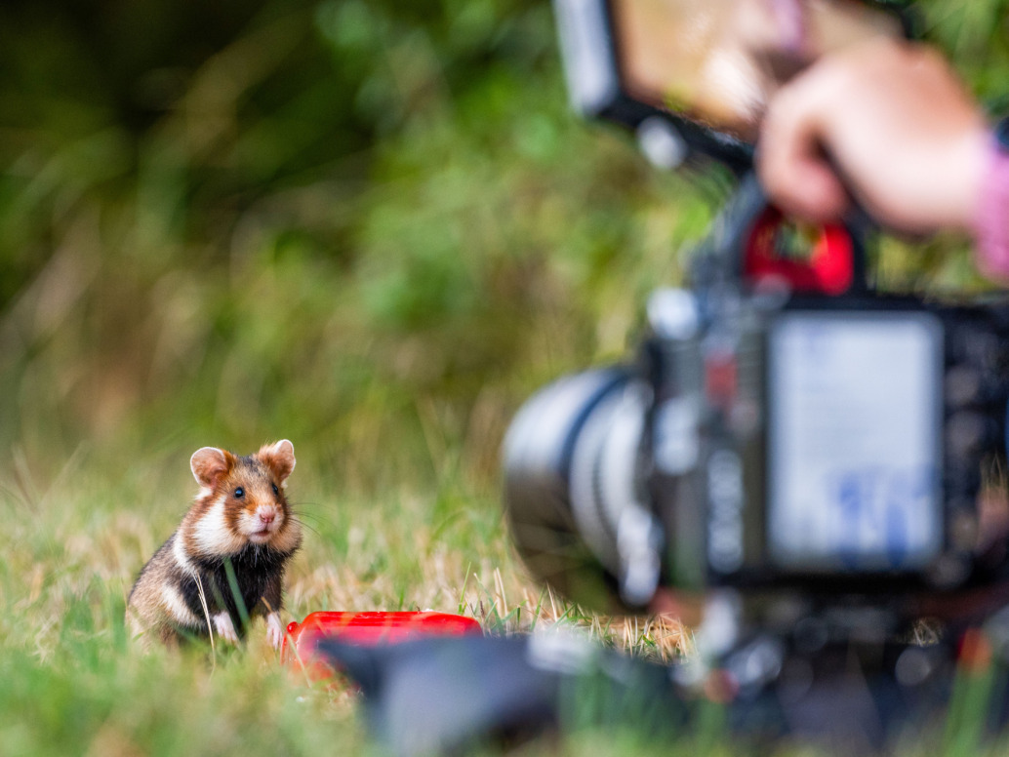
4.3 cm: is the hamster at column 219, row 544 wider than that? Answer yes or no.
yes

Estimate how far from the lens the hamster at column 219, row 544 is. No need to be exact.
53 in

